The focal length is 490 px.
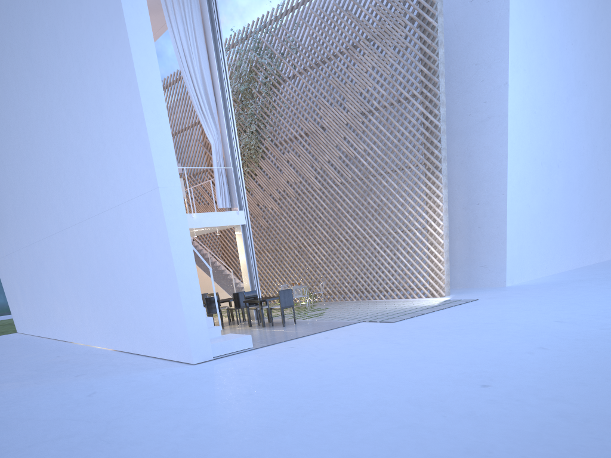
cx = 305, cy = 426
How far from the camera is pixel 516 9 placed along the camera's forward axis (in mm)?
5991

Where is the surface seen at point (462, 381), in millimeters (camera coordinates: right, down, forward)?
(879, -251, 2745)

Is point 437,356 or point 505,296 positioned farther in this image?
point 505,296

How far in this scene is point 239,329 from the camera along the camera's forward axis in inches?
237

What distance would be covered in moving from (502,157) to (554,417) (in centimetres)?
586

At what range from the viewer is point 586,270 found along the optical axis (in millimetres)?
7737

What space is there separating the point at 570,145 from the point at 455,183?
1996 millimetres

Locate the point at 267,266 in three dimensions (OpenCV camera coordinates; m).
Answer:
(-0.69, -2.89, 8.85)

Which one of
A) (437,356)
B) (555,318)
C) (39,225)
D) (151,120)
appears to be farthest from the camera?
(39,225)

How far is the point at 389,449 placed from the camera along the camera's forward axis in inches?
77.1

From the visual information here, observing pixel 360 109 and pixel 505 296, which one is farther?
pixel 360 109

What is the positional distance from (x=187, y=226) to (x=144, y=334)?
51.3 inches

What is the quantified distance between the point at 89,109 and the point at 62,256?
2245 millimetres

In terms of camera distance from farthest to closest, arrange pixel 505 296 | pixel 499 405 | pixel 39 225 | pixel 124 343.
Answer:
pixel 39 225 > pixel 505 296 > pixel 124 343 > pixel 499 405

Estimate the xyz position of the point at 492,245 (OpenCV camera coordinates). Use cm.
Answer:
(264, -256, 694)

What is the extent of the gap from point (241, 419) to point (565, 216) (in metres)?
7.53

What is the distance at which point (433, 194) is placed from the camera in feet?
20.9

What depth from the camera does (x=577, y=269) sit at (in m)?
8.02

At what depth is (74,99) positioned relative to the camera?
443cm

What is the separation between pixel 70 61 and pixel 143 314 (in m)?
2.19

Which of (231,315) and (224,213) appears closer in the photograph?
(224,213)

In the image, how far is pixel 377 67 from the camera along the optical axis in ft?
20.5

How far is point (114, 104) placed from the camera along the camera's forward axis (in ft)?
12.7
